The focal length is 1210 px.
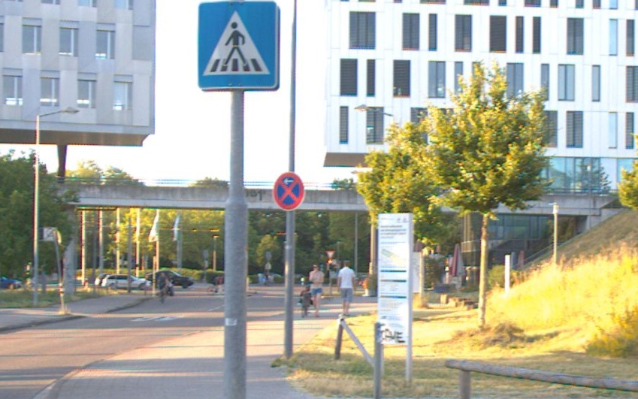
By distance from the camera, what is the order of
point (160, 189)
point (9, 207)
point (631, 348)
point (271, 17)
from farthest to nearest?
point (160, 189)
point (9, 207)
point (631, 348)
point (271, 17)

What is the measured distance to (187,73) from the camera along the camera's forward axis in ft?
28.9

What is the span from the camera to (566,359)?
2014cm

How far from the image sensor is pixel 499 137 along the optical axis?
23.1 m

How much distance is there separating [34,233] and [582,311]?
41908mm

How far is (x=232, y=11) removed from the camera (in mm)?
8717

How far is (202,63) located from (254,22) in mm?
549

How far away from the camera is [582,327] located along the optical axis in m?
24.5

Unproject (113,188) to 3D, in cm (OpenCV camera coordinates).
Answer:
(-1343, -65, 8106)

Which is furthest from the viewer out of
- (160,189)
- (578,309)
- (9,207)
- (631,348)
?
(160,189)

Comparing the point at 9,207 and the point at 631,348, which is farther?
the point at 9,207

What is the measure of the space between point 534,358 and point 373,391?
273 inches

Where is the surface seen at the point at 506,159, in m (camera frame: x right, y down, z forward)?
(3.68, -0.75, 23.61)

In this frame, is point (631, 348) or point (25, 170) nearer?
point (631, 348)

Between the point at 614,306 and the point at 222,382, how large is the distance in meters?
7.79

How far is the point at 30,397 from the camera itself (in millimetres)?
16344

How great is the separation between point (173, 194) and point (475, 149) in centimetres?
5872

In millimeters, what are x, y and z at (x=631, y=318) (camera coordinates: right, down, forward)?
(5307, 1932, 20201)

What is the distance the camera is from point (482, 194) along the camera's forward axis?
23.3 meters

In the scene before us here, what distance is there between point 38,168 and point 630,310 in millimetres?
50204

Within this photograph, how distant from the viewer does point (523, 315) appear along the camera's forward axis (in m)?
28.2

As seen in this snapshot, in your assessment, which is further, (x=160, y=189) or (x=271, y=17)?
(x=160, y=189)

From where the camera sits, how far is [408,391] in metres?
14.7
